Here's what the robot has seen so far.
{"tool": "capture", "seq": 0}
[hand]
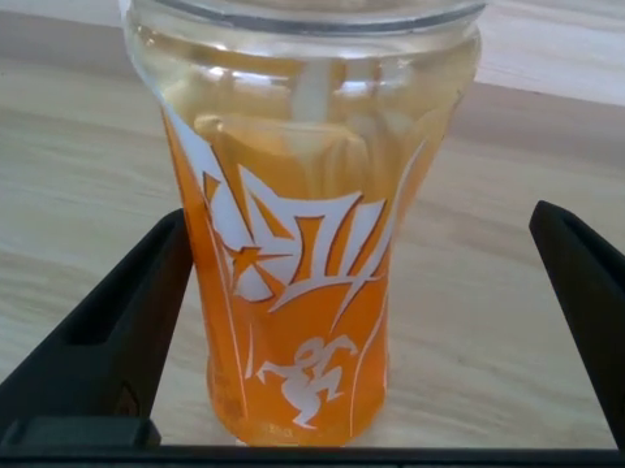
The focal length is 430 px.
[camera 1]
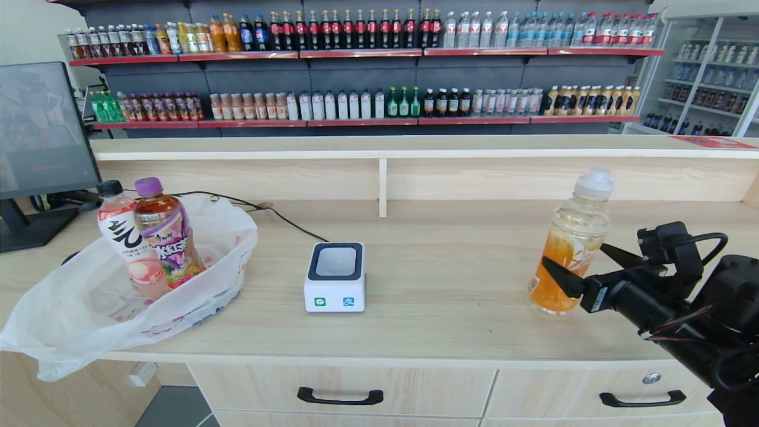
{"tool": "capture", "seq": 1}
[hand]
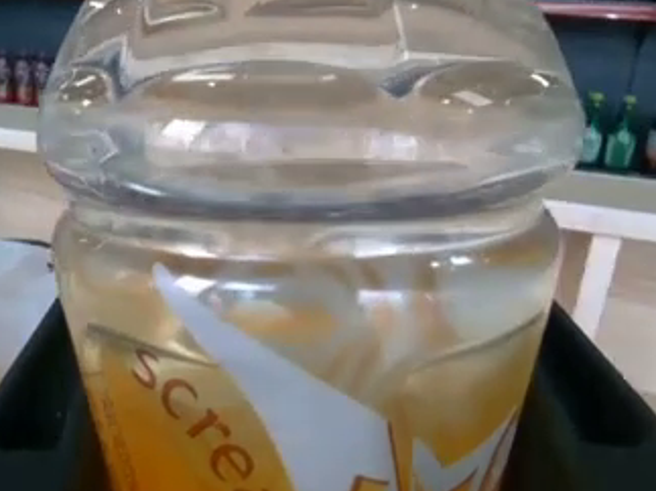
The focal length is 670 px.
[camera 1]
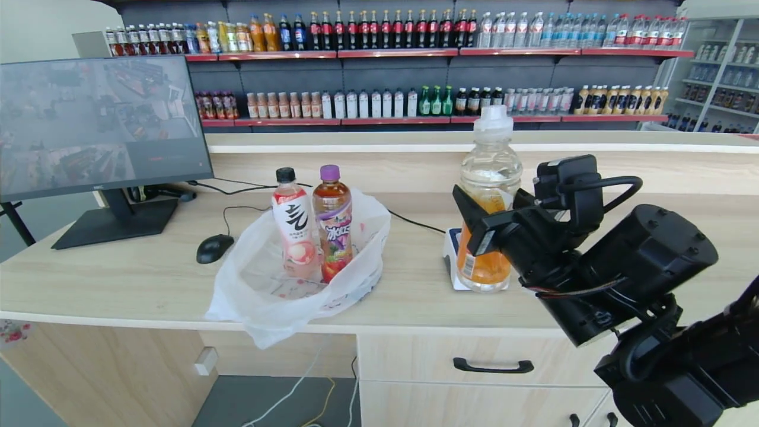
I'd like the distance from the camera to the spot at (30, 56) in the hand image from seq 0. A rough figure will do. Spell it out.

fifty-one centimetres

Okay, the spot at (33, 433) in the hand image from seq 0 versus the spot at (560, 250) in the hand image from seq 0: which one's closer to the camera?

the spot at (33, 433) in the hand image from seq 0

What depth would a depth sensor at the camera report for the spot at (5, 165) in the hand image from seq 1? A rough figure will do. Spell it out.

seventy-four centimetres

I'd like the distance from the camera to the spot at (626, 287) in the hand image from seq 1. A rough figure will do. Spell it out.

sixty-one centimetres

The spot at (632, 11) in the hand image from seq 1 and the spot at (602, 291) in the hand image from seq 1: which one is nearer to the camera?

the spot at (602, 291) in the hand image from seq 1

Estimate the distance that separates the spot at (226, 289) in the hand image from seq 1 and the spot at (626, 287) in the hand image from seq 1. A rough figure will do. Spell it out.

fifty-nine centimetres

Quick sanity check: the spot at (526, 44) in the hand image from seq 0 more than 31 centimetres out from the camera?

yes

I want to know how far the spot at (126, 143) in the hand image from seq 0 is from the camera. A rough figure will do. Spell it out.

thirty-seven centimetres

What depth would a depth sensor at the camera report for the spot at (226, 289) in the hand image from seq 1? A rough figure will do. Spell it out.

seven centimetres

